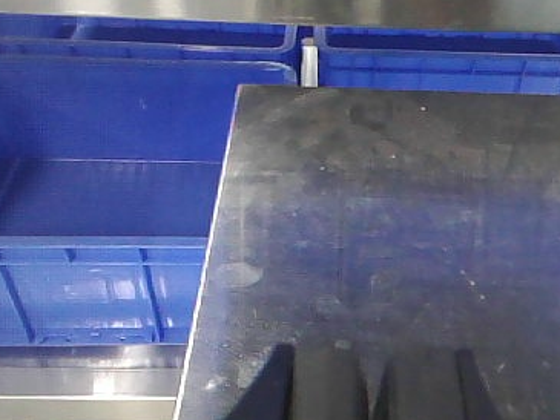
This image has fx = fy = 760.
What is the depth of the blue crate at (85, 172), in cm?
91.5
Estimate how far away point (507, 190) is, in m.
0.431
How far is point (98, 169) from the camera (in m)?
1.001
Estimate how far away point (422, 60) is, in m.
0.850
